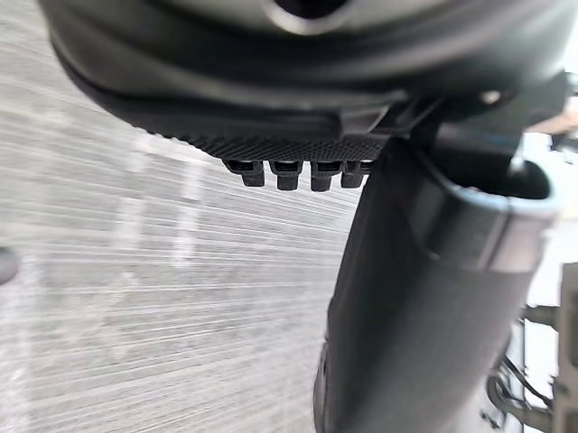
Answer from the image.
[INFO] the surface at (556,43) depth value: 3.5 cm.
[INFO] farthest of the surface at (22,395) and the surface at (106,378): The surface at (106,378).
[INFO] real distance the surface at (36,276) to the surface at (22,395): 20.8 cm.
